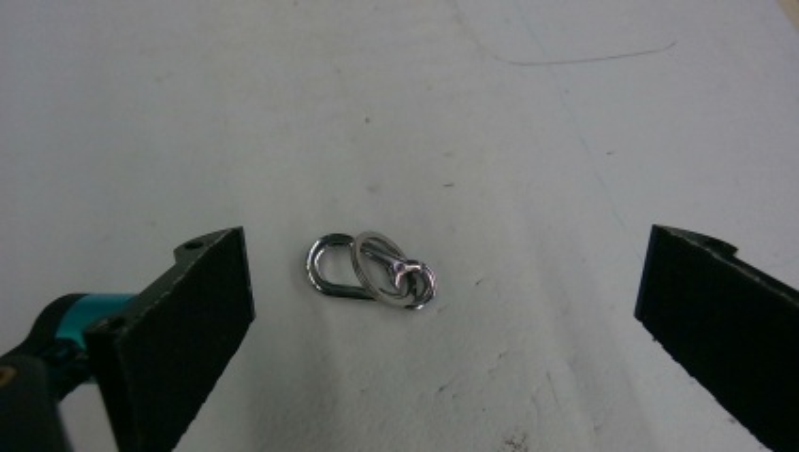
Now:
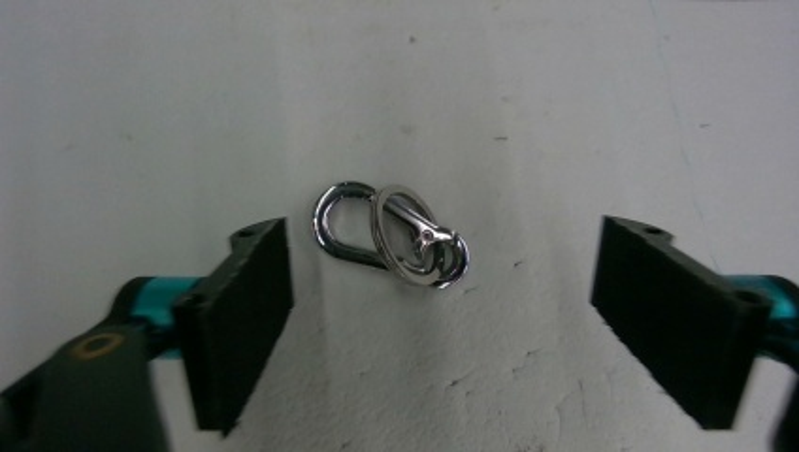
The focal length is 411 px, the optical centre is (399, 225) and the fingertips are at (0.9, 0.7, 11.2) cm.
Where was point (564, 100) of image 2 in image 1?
[494, 149]
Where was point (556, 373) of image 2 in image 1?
[526, 369]
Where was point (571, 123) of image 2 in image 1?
[503, 165]
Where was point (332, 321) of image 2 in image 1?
[332, 349]
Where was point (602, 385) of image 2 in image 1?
[567, 374]
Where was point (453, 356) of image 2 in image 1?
[436, 366]
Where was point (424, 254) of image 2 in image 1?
[399, 283]
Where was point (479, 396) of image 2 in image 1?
[464, 397]
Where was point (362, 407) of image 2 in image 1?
[366, 420]
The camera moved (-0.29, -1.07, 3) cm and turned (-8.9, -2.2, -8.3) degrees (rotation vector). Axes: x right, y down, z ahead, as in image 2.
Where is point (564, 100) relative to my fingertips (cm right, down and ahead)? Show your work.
Match in image 1: (494, 149)
Lens distortion: small
Without the rotation = (494, 149) rotated by (8.9, 2.2, 8.3) degrees = (530, 96)
Shift in x = 530 - 564 = -34 px
Pixels from centre = 530 - 399 = 131 px
Depth = (focal length * move right - pixels from centre * move ahead) / shift = (411 * (-0.29) - 131 * 3) / (-34) = (-119.19 - 393) / (-34) = -512.19 / (-34) = 15.1 cm
Right of the camera = (x - centre x) * depth / focal length = (564 - 399) * 15.1 / 411 = 6.1 cm
Down from the camera = (y - centre y) * depth / focal length = (100 - 225) * 15.1 / 411 = -4.6 cm
From the fingertips = (right, down, depth) - fingertips = (6.1, -4.6, 15.1) - (0.9, 0.7, 11.2) = (5.2, -5.3, 3.9) cm
Is that point where the fingertips would close? no
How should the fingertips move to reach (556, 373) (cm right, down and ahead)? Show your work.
Match in image 1: (526, 369)
Lens distortion: small
Without the rotation = (526, 369) rotated by (8.9, 2.2, 8.3) degrees = (520, 319)
Shift in y = 319 - 373 = -54 px
Pixels from centre = 319 - 225 = 94 px
Depth = (focal length * move down - pixels from centre * move ahead) / shift = (411 * (-1.07) - 94 * 3) / (-54) = (-439.77 - 282) / (-54) = -721.77 / (-54) = 13.4 cm
Right of the camera = (x - centre x) * depth / focal length = (556 - 399) * 13.4 / 411 = 5.1 cm
Down from the camera = (y - centre y) * depth / focal length = (373 - 225) * 13.4 / 411 = 4.8 cm
From the fingertips = (right, down, depth) - fingertips = (5.1, 4.8, 13.4) - (0.9, 0.7, 11.2) = (4.2, 4.1, 2.2) cm
Is that point where the fingertips would close? no
